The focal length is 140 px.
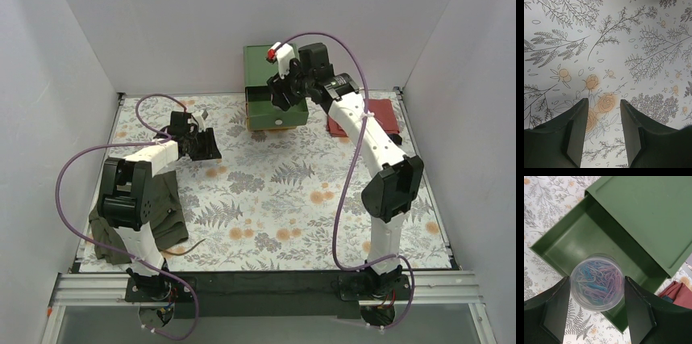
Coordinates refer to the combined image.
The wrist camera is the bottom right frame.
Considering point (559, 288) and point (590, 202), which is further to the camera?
point (590, 202)

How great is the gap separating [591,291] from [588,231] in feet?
0.51

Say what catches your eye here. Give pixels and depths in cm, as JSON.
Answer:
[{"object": "open green drawer", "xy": [574, 239], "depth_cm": 25.8}]

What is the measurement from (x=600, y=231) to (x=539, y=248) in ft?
0.38

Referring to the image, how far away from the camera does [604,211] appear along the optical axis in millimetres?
270

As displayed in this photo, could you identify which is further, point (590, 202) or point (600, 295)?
point (590, 202)

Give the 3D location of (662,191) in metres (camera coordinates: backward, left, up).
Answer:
(-0.233, -0.090, 0.114)

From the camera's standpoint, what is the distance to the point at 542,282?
37.0 cm

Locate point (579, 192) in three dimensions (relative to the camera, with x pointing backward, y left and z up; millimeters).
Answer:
(-429, 89, 214)

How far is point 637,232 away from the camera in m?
0.21

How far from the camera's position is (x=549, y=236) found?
21.0 centimetres

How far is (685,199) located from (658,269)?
0.13 m

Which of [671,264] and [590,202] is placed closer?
[671,264]

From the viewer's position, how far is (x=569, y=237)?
0.26 metres

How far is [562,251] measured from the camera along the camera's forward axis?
251 mm

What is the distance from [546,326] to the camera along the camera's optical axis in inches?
2.81

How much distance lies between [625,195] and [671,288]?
1.125ft

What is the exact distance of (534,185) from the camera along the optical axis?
398 millimetres
